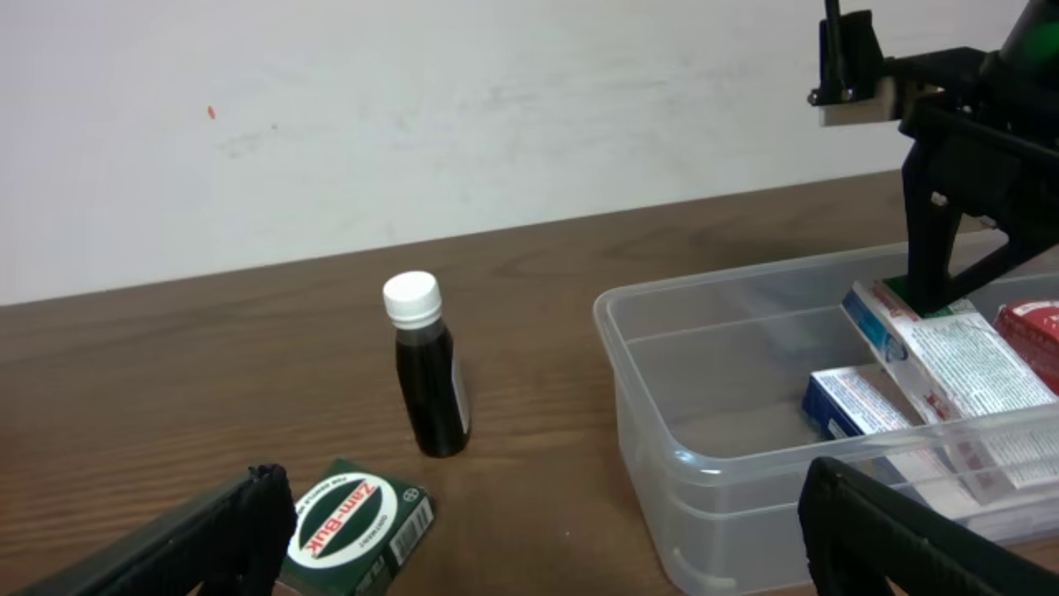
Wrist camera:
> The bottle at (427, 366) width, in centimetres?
approx. 3.3 centimetres
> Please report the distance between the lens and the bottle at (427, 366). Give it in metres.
approx. 0.298 metres
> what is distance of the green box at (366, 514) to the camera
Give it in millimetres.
approx. 269 millimetres
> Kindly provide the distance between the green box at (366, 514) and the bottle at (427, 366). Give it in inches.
approx. 3.2 inches
